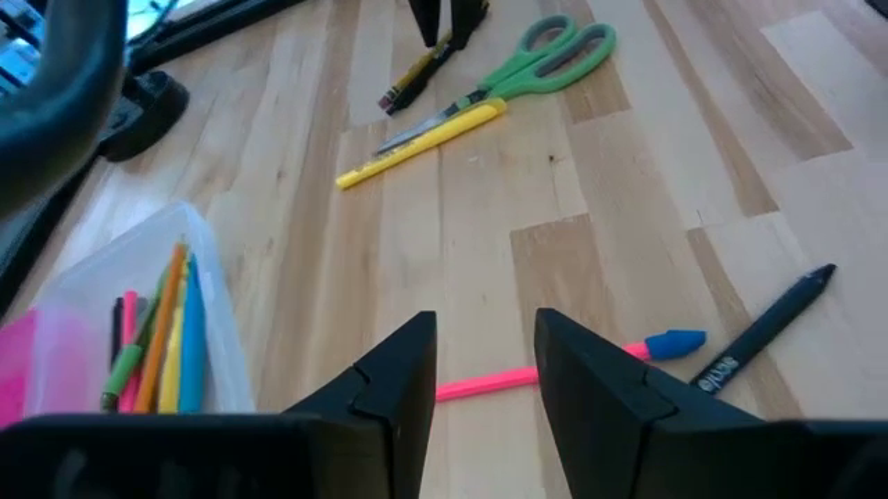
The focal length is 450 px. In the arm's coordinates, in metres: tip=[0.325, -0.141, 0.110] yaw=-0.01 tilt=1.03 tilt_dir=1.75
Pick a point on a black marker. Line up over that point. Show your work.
Black marker: pixel (806, 290)
Where the gripper would land: (553, 450)
Gap right in the picture ≈ 0.116 m
Gap up in the picture ≈ 0.051 m
Picture right, in the arm's axes = (cos(yaw), sin(yaw)) = (cos(-0.01), sin(-0.01)) = (1.000, -0.010)
Picture up, in the arm's axes = (-sin(yaw), cos(yaw)) = (0.010, 1.000)
Move = gap right × picture right + gap up × picture up = 0.116 × (1.000, -0.010) + 0.051 × (0.010, 1.000) = (0.117, 0.050) m
New position = tip + move = (0.325, -0.141) + (0.117, 0.050) = (0.442, -0.091) m
Length of the move = √(0.117² + 0.050²) = 0.127 m
Lined up already (within 0.02 m)? 0.127 ≥ 0.02, so no
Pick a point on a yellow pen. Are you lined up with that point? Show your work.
Yellow pen: pixel (486, 110)
Where the gripper would land: (553, 450)
Gap right in the picture ≈ -0.012 m
Gap up in the picture ≈ 0.226 m
Picture right, in the arm's axes = (cos(yaw), sin(yaw)) = (cos(-0.01), sin(-0.01)) = (1.000, -0.010)
Picture up, in the arm's axes = (-sin(yaw), cos(yaw)) = (0.010, 1.000)
Move = gap right × picture right + gap up × picture up = -0.012 × (1.000, -0.010) + 0.226 × (0.010, 1.000) = (-0.010, 0.226) m
New position = tip + move = (0.325, -0.141) + (-0.010, 0.226) = (0.315, 0.085) m
Length of the move = √((-0.010)² + 0.226²) = 0.226 m
Lined up (within 0.02 m)? 0.226 ≥ 0.02, so no
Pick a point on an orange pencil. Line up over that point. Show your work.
Orange pencil: pixel (171, 286)
Where the gripper would land: (553, 450)
Gap right in the picture ≈ -0.256 m
Gap up in the picture ≈ 0.129 m
Picture right, in the arm's axes = (cos(yaw), sin(yaw)) = (cos(-0.01), sin(-0.01)) = (1.000, -0.010)
Picture up, in the arm's axes = (-sin(yaw), cos(yaw)) = (0.010, 1.000)
Move = gap right × picture right + gap up × picture up = -0.256 × (1.000, -0.010) + 0.129 × (0.010, 1.000) = (-0.255, 0.132) m
New position = tip + move = (0.325, -0.141) + (-0.255, 0.132) = (0.070, -0.009) m
Length of the move = √((-0.255)² + 0.132²) = 0.287 m
Lined up already (within 0.02 m)? 0.287 ≥ 0.02, so no
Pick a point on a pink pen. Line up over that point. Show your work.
Pink pen: pixel (131, 298)
Where the gripper would land: (553, 450)
Gap right in the picture ≈ -0.300 m
Gap up in the picture ≈ 0.129 m
Picture right, in the arm's axes = (cos(yaw), sin(yaw)) = (cos(-0.01), sin(-0.01)) = (1.000, -0.010)
Picture up, in the arm's axes = (-sin(yaw), cos(yaw)) = (0.010, 1.000)
Move = gap right × picture right + gap up × picture up = -0.300 × (1.000, -0.010) + 0.129 × (0.010, 1.000) = (-0.299, 0.132) m
New position = tip + move = (0.325, -0.141) + (-0.299, 0.132) = (0.026, -0.009) m
Length of the move = √((-0.299)² + 0.132²) = 0.327 m
Lined up already (within 0.02 m)? 0.327 ≥ 0.02, so no
